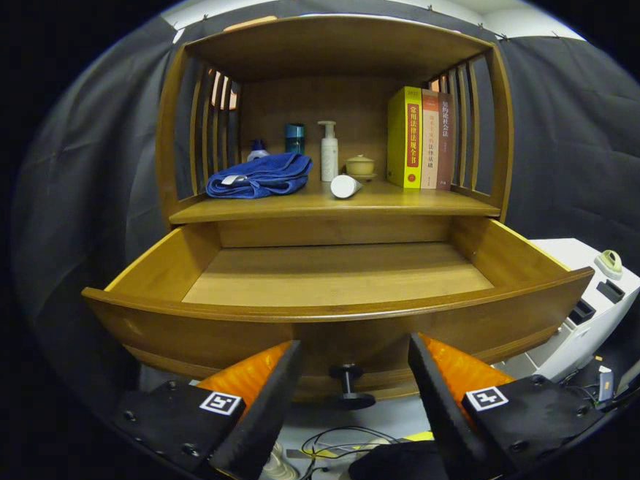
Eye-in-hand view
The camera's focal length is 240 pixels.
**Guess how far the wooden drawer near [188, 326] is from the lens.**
0.143 m

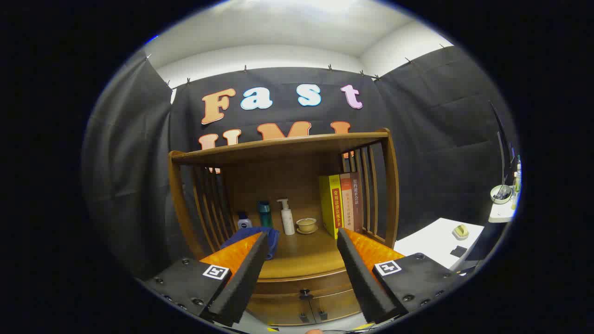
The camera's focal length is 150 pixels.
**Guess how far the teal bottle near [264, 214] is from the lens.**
0.637 m

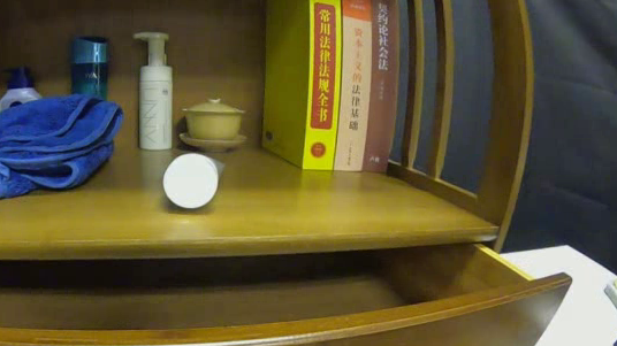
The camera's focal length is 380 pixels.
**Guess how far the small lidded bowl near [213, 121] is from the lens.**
0.459 m

